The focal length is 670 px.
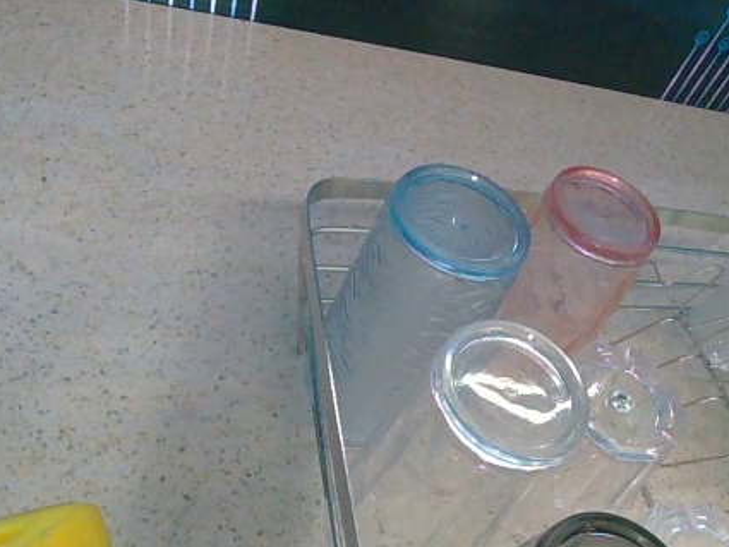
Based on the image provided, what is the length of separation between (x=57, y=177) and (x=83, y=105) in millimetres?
81

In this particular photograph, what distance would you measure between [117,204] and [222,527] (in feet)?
0.761

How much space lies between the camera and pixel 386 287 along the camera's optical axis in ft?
0.923

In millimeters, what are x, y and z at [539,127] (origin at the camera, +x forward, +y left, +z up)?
(680, -181, 150)

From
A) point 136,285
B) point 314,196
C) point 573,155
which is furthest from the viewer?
point 573,155

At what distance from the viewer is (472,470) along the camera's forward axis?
0.224 m

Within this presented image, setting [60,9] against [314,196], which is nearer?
[314,196]

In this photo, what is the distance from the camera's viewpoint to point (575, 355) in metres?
0.320

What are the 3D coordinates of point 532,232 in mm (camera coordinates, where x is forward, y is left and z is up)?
(316, -81, 20)

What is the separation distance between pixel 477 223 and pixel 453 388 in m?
0.089

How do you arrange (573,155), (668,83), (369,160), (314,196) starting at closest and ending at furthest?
(314,196)
(369,160)
(573,155)
(668,83)

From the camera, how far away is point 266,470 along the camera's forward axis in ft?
1.199

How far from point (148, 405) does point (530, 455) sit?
23.2 centimetres

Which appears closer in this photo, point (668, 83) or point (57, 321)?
point (57, 321)

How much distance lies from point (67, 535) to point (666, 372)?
1.603ft

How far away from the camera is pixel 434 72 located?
27.32 inches

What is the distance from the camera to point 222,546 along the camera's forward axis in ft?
1.094

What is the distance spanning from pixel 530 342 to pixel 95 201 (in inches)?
12.98

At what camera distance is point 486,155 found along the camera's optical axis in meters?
0.621

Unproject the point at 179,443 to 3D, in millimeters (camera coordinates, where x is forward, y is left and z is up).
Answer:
(364, 98, -91)

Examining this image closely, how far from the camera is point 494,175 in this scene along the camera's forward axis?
1.979 feet

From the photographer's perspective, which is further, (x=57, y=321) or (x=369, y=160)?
(x=369, y=160)

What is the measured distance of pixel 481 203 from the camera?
297mm
